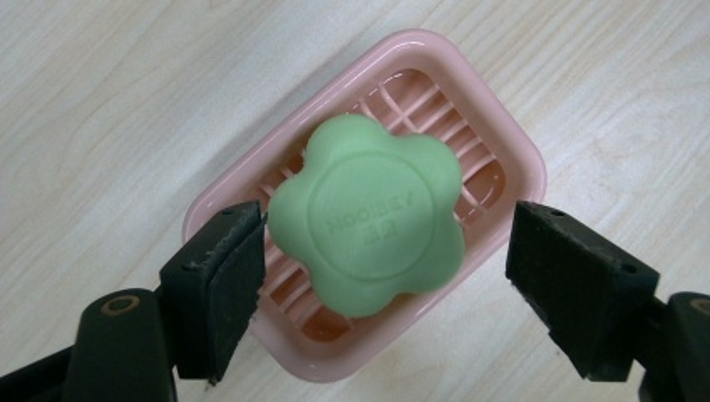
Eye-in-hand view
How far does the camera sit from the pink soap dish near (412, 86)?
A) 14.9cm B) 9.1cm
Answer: A
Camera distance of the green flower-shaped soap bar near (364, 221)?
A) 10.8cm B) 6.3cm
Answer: A
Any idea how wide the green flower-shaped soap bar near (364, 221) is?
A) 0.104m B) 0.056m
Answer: B
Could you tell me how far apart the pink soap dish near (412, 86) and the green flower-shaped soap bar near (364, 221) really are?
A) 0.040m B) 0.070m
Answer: B
